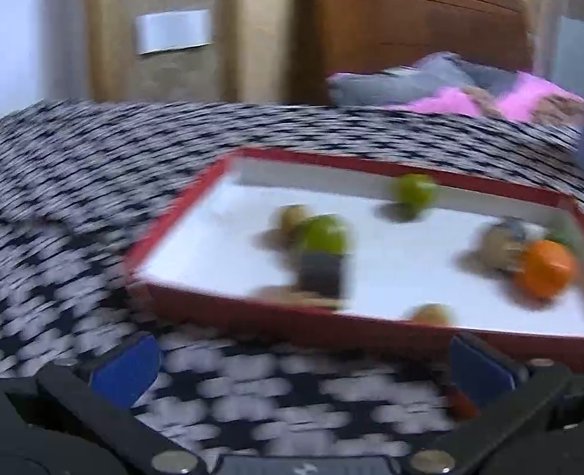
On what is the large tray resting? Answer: The tray is resting on a surface covered with black-and-white patterned fabric.
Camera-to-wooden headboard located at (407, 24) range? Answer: 1410 mm
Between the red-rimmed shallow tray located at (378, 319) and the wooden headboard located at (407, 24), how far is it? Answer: 1491 mm
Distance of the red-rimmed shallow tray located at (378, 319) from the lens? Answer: 210 mm
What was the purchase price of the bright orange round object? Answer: The price of that object cannot be determined from the photo.
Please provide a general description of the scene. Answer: A white tray with a red rim holds several small objects, including green and orange rounded ones, and rests on black-and-white patterned fabric. Two dark gripper fingers with blue pads are visible in the foreground. A brown wooden panel and some grey and pink fabric appear blurred in the background.
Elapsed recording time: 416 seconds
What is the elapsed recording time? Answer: The elapsed recording time is 416 seconds.
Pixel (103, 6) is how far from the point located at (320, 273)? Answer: 844 mm
